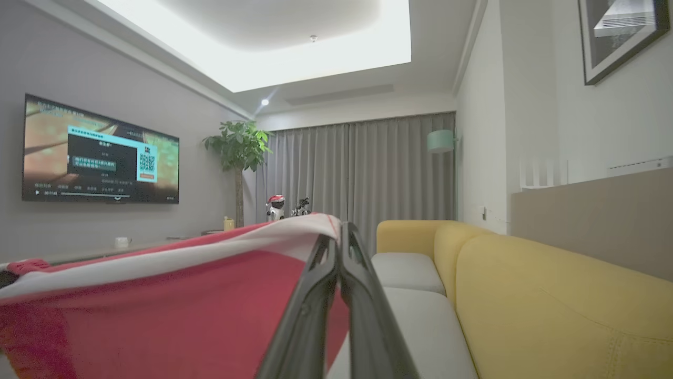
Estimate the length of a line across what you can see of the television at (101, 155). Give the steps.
Actual size ≈ 70.9 cm
Endpoints: (100, 201), (102, 116)
Apparent size = sqrt((102 - 100)^2 + (201 - 116)^2) = 85 px
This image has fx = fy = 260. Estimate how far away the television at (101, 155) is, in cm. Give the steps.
Distance = focal length * actual size / apparent size = 260 * 70.9 / 85 = 216.9 cm
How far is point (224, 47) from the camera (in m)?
2.581
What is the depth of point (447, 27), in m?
2.235
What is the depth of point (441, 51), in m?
2.588
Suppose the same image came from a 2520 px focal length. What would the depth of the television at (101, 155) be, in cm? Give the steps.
Distance = focal length * actual size / apparent size = 2520 * 70.9 / 85 = 2102.0 cm
